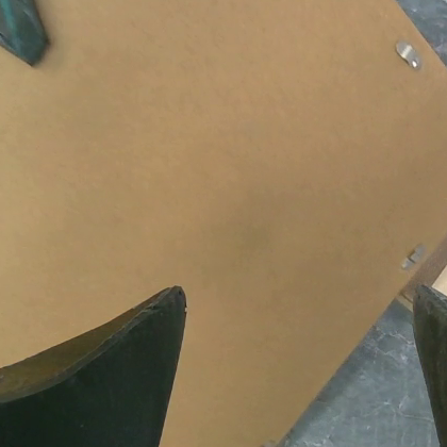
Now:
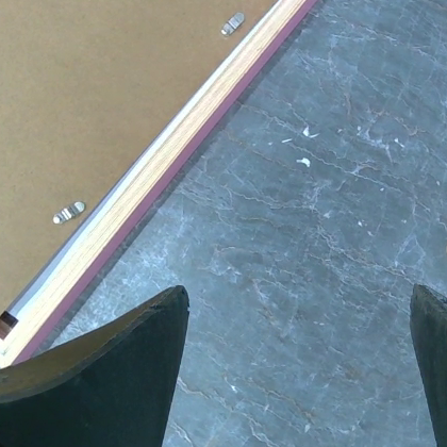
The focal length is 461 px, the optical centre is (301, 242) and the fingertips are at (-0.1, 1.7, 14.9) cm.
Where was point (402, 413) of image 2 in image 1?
[363, 427]
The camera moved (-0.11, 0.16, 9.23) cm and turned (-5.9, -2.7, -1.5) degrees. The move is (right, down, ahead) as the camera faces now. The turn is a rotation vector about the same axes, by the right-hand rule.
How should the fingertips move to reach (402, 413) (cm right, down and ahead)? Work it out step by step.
In image 1: (363, 427)
Lens distortion: small
Corrected for the turn = (363, 427) rotated by (5.9, 2.7, 1.5) degrees = (379, 377)
Parallax in y = 377 − 413 = -36 px
Pixels from centre = 377 − 242 = 135 px
Depth = (focal length × move down − pixels from centre × move ahead) / parallax = (461 × 0.16 − 135 × 9.23) / (-36) = (73.76 − 1246.05) / (-36) = -1172.29 / (-36) = 32.6 cm
Right of the camera ≈ 7.3 cm
Down from the camera ≈ 12.2 cm
Offset = (right, down, depth) − fingertips = (7.3, 12.2, 32.6) − (-0.1, 1.7, 14.9) = (7.4, 10.5, 17.7) cm
Would the fingertips close on that exact spot? no
